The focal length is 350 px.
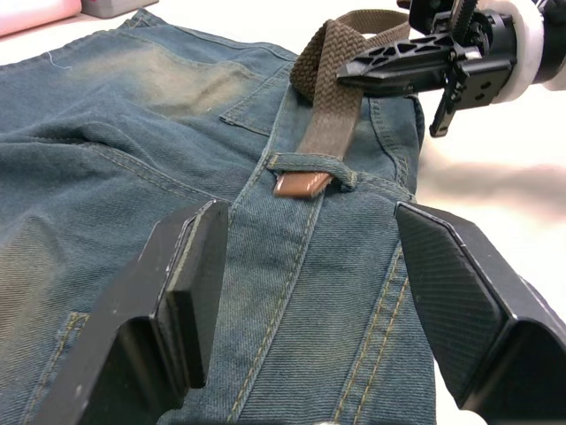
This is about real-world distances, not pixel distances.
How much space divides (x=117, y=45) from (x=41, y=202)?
0.237 m

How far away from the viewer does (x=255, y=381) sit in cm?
14.4

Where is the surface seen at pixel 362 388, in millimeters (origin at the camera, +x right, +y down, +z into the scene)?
(34, 74, 144)

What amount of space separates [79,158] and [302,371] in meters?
0.187

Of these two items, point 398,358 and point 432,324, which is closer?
point 432,324

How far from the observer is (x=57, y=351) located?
0.145m

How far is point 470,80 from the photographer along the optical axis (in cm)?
20.3

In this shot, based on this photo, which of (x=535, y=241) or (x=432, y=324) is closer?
(x=432, y=324)

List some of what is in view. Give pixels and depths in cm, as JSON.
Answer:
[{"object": "belt", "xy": [332, 101], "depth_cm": 24.4}]

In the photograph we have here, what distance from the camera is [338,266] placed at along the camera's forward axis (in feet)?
0.590

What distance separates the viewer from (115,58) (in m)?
0.343

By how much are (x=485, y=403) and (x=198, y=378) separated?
5.4 centimetres

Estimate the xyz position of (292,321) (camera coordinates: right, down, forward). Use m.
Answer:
(0.006, 0.051, 0.162)

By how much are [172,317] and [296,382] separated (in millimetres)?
105

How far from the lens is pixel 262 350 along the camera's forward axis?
152mm

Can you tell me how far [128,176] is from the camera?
224mm

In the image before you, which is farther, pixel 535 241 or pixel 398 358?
pixel 535 241

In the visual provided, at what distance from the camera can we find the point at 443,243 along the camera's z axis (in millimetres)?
71
